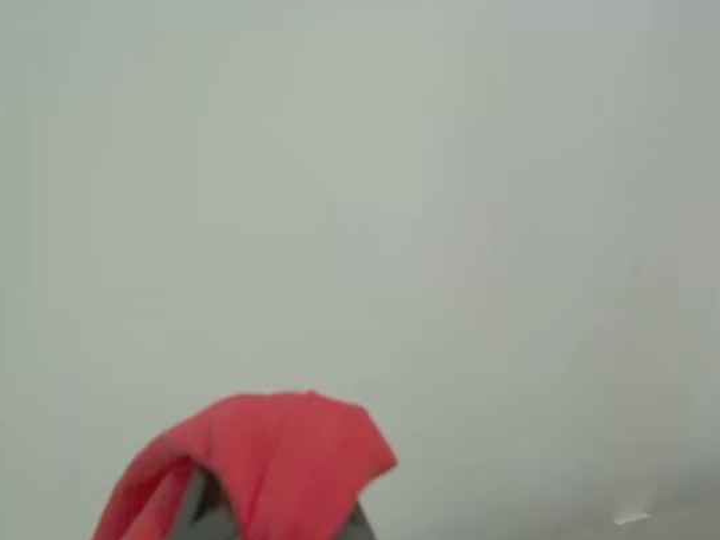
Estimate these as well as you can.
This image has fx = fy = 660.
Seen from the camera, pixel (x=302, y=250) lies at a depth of 67.7 centimeters.
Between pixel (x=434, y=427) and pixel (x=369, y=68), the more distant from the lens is pixel (x=434, y=427).
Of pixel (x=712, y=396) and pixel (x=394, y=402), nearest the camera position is pixel (x=394, y=402).
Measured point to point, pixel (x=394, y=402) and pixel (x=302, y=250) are 23.2 centimeters apart.
